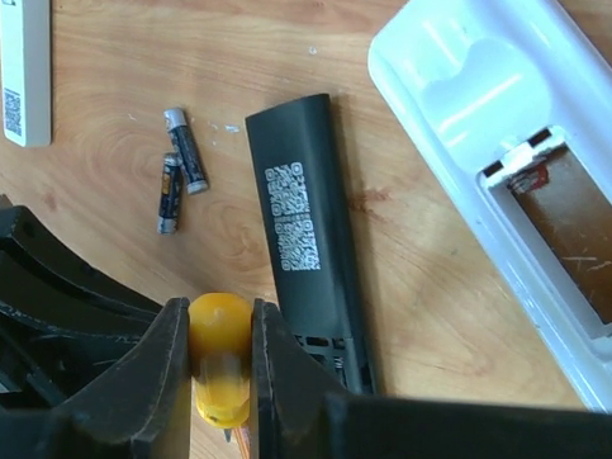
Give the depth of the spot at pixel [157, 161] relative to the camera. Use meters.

0.281 meters.

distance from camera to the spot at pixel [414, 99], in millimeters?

166 millimeters.

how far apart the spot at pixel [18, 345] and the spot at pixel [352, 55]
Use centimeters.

16.6 centimeters.

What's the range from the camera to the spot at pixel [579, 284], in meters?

0.158 meters.

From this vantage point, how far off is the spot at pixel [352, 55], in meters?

0.199 meters.

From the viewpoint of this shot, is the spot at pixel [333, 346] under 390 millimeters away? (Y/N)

Y.

